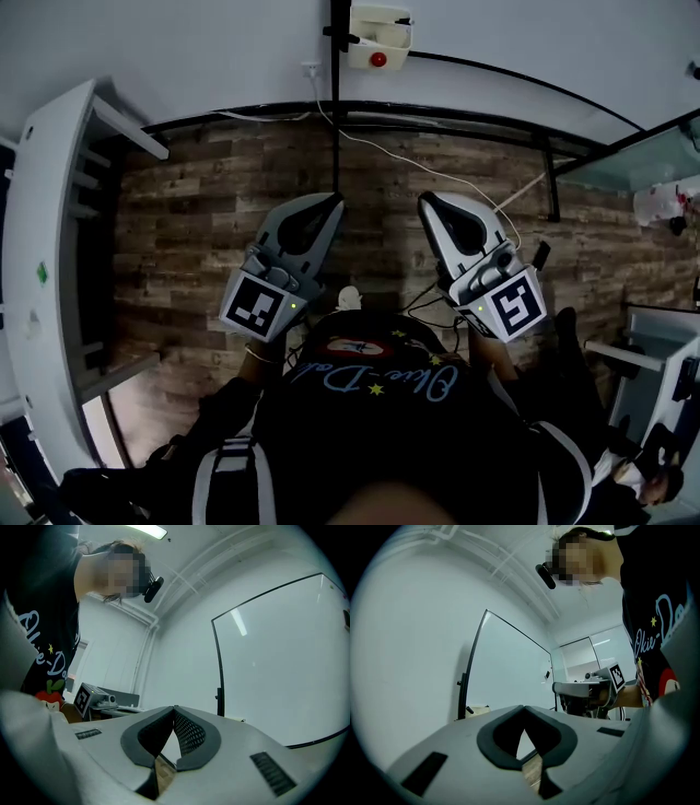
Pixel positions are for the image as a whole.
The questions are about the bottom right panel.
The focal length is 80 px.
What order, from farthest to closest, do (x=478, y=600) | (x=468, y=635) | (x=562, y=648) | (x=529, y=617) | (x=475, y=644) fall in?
(x=562, y=648), (x=529, y=617), (x=478, y=600), (x=468, y=635), (x=475, y=644)

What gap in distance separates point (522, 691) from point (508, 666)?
24.2 cm

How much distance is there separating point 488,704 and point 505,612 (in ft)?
4.539

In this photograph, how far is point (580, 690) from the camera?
0.144 meters

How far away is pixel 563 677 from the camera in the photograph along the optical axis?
180.2 centimetres

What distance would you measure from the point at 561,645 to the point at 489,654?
2.157m

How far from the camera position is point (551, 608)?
2.157 metres

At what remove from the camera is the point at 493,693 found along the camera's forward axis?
0.480 m

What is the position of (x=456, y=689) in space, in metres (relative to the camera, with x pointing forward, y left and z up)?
(0.532, 0.543, -0.199)

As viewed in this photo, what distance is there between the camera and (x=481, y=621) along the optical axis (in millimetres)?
523

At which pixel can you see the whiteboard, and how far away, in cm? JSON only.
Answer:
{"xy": [509, 673], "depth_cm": 62.3}

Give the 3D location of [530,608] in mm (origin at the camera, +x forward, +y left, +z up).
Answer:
(2094, -140, 1603)

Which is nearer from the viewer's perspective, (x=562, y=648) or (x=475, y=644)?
(x=475, y=644)

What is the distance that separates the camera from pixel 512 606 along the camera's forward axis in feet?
4.755

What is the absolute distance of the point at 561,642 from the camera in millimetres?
2229

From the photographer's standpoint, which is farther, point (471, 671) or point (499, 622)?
point (499, 622)

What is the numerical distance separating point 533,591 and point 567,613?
1319mm

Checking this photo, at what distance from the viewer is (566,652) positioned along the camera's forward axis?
2152mm
